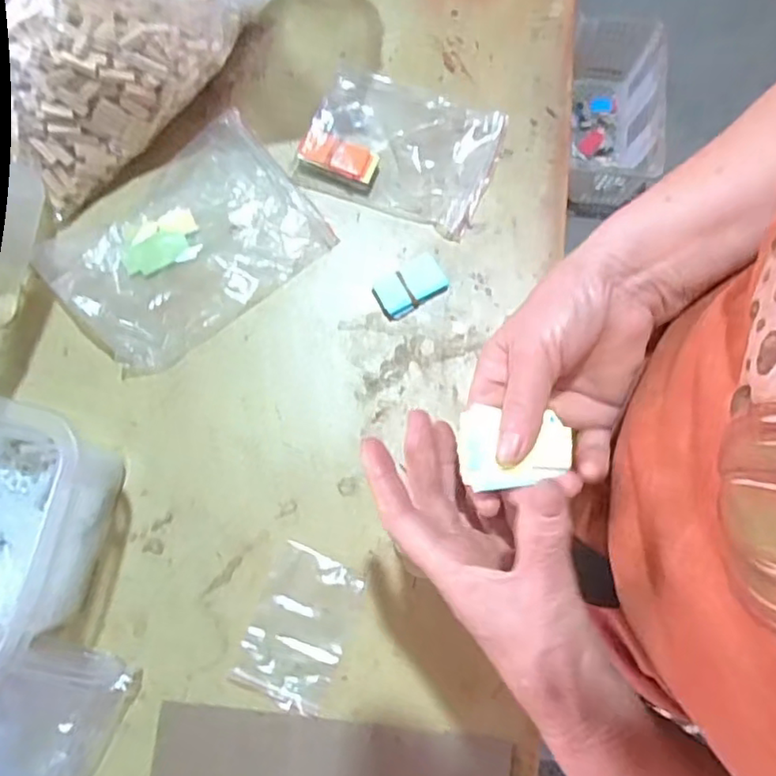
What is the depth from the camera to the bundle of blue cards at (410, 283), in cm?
56.2
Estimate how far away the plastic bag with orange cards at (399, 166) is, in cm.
57.9
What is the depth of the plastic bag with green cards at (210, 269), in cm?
56.0
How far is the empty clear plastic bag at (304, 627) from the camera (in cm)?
51.9
